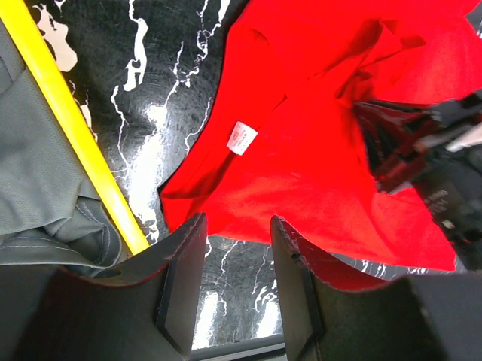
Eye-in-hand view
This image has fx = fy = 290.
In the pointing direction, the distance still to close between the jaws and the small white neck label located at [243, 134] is 12 centimeters.
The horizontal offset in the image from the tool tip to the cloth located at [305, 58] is 6 centimeters to the right.
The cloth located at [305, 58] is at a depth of 28 centimeters.
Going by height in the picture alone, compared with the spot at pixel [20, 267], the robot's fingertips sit higher.
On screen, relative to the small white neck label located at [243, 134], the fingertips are lower.
